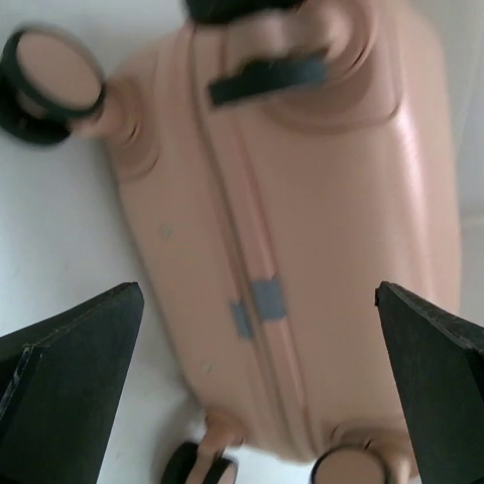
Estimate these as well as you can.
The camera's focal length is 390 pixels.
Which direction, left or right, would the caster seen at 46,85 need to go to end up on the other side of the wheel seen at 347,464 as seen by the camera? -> Right
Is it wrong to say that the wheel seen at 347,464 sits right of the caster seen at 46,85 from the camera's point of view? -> No
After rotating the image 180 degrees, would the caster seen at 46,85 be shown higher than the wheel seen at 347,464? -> No
